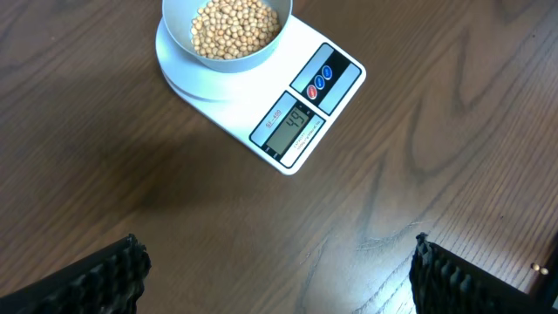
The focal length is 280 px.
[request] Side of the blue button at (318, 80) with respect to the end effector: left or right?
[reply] right
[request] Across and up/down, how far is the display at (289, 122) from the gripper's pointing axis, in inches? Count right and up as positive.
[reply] 0.4, -1.1
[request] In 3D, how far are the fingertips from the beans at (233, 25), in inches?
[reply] 10.2
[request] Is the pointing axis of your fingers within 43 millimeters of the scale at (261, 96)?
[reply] yes
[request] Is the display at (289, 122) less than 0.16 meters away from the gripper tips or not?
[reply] no
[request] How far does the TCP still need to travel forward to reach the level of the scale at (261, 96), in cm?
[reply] 23.1
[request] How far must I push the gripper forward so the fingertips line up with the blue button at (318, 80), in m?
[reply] 0.247
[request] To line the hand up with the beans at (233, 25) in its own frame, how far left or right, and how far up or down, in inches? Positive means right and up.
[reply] -1.9, 2.6
